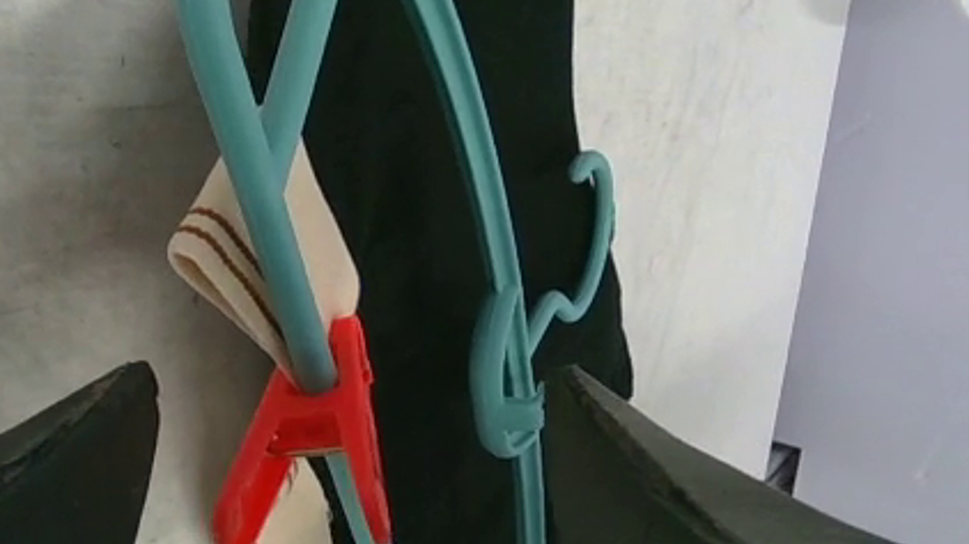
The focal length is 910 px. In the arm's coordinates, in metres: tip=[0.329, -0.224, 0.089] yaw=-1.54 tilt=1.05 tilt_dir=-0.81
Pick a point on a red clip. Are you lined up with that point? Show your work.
Red clip: at (299, 441)
Spot straight below the gripper: (335, 377)
Error right in the image ≈ -0.006 m
Error up in the image ≈ -0.010 m
Image right, in the arm's axes = (cos(yaw), sin(yaw)) = (cos(-1.54), sin(-1.54)) = (0.031, -1.000)
Image up, in the arm's axes = (-sin(yaw), cos(yaw)) = (1.000, 0.031)
Move = error right · image right + error up · image up = -0.006 · (0.031, -1.000) + (-0.010) · (1.000, 0.031) = (-0.010, 0.006) m
Target = tip + move = (0.329, -0.224) + (-0.010, 0.006) = (0.319, -0.218) m
Distance to move = √((-0.010)² + 0.006²) = 0.012 m
Lined up (within 0.02 m)? 0.012 < 0.02, so yes
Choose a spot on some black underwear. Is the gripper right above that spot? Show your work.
Black underwear: at (412, 109)
Spot straight below the gripper: (335, 377)
Error right in the image ≈ 0.101 m
Error up in the image ≈ 0.035 m
Image right, in the arm's axes = (cos(yaw), sin(yaw)) = (cos(-1.54), sin(-1.54)) = (0.031, -1.000)
Image up, in the arm's axes = (-sin(yaw), cos(yaw)) = (1.000, 0.031)
Move = error right · image right + error up · image up = 0.101 · (0.031, -1.000) + 0.035 · (1.000, 0.031) = (0.038, -0.100) m
Target = tip + move = (0.329, -0.224) + (0.038, -0.100) = (0.367, -0.324) m
Distance to move = √(0.038² + (-0.100)²) = 0.107 m
Lined up (within 0.02 m)? 0.107 ≥ 0.02, so no
